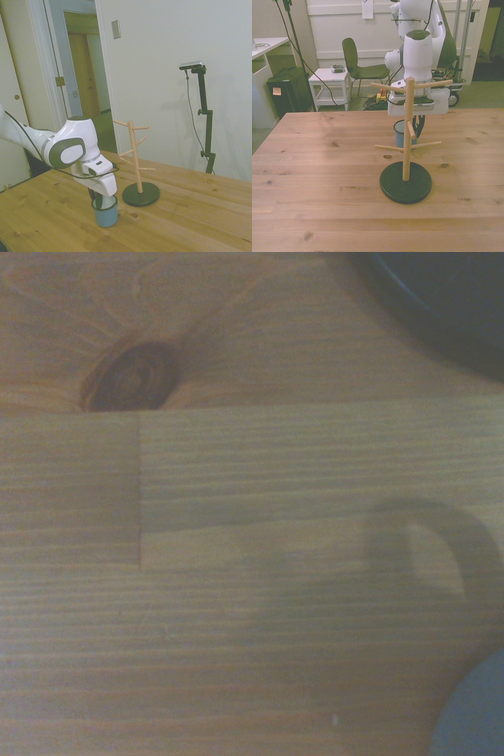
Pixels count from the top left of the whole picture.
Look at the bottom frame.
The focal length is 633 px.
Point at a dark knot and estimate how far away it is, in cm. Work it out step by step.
Pixel: (130, 378)
Opposite edges: (103, 377), (176, 377)
Size in pixels = 176 - 103 = 73 px
Physical size ≈ 2.2 cm
Distance from the camera = focal length · physical size / size in pixels = 633 · 2.2 / 73 = 19.1 cm
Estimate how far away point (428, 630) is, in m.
0.178
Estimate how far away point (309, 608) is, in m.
0.180
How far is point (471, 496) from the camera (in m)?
0.181
